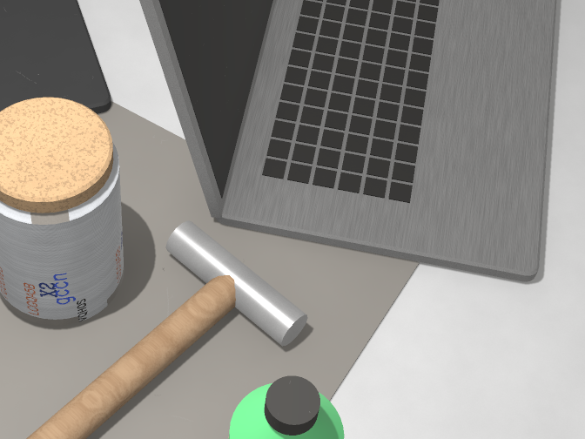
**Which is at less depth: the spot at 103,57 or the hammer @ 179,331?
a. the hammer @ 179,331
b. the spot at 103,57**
a

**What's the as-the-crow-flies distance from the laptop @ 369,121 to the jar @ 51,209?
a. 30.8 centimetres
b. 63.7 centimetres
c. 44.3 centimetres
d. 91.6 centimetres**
a

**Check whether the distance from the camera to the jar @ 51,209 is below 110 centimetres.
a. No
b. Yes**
b

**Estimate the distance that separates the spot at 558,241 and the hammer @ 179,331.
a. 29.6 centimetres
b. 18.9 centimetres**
a

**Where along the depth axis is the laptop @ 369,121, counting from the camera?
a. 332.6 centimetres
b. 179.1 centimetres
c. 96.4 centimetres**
c

